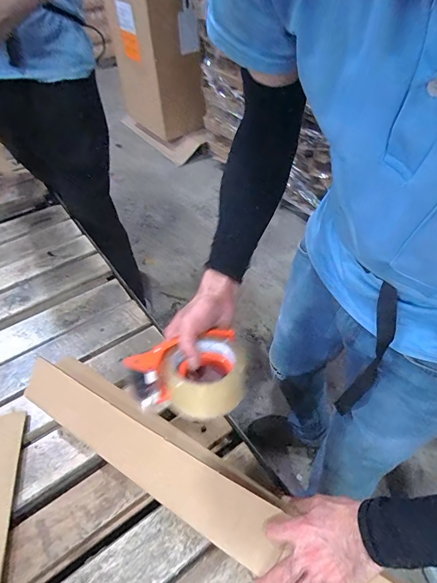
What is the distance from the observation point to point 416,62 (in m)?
0.197

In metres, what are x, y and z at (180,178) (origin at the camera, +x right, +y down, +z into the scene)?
(-0.235, -0.704, 2.157)

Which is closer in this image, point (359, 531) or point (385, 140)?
point (385, 140)

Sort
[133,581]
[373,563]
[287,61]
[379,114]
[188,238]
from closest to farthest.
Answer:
1. [379,114]
2. [287,61]
3. [373,563]
4. [133,581]
5. [188,238]

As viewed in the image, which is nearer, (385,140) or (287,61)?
(385,140)

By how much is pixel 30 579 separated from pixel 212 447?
307 millimetres

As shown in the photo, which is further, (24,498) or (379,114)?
(24,498)

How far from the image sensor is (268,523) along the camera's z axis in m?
0.431

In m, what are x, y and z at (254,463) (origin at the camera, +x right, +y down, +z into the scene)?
(0.061, 0.290, 0.582)

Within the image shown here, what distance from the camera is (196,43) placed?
74.19 inches

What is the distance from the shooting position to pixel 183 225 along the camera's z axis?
188.7 cm

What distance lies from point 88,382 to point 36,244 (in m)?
0.582

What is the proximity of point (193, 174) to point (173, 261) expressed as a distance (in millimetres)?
725

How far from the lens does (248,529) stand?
0.433m

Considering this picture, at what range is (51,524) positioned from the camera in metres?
0.518

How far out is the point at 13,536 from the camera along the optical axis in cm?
50.1

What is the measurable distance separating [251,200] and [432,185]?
0.936ft

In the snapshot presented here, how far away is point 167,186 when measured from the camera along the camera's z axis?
2.111 m

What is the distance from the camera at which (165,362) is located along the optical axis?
0.439 m

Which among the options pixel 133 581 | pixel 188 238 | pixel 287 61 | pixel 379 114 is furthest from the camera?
pixel 188 238

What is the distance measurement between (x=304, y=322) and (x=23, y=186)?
99.2 centimetres

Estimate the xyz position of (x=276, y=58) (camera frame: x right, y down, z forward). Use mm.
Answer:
(56, -223, 332)

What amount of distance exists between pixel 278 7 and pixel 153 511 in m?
0.640
